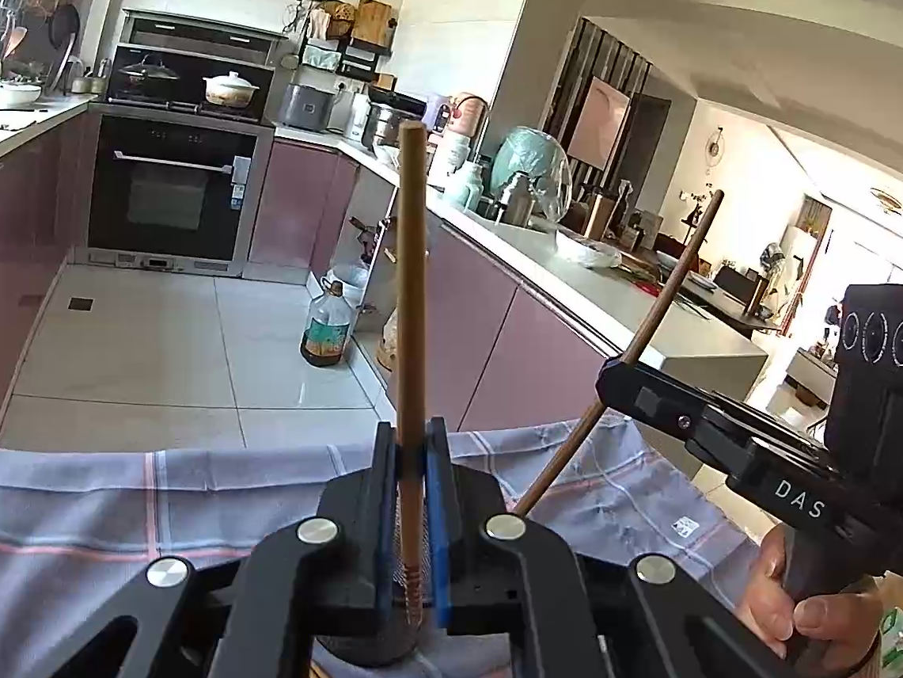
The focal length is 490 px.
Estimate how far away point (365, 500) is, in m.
0.092
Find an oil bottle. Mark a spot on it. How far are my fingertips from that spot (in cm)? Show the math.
Where the fingertips would meet: pixel (406, 436), depth ≈ 13.1 cm
Oil bottle: pixel (325, 323), depth ≈ 192.8 cm
Forward = object depth − fingertip depth = 192.8 − 13.1 = 179.7 cm
Right of the fingertips ≈ -32.5 cm
Down from the fingertips ≈ 2.2 cm
Straight-line distance = √(forward² + right² + down²) = √(179.7² + (-32.5)² + 2.2²) = 182.6 cm
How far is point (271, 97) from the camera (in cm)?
248.6
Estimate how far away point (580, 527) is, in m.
0.485
